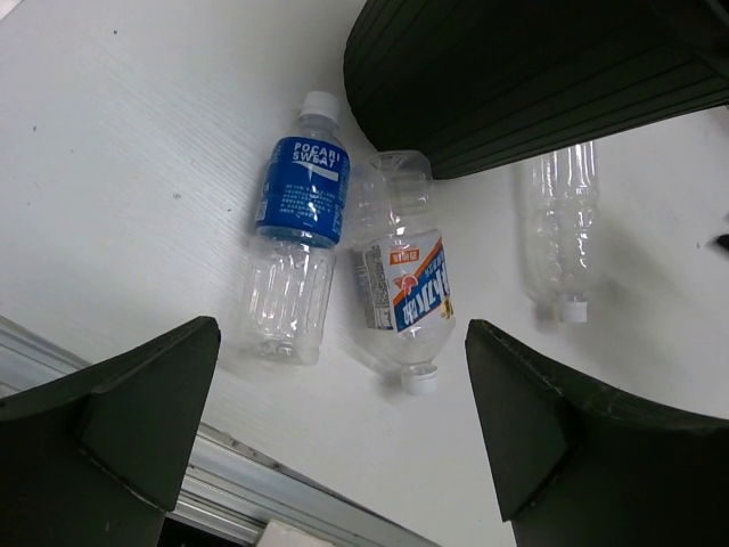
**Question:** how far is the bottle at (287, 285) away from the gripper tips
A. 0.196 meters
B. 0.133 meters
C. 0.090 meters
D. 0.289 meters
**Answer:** A

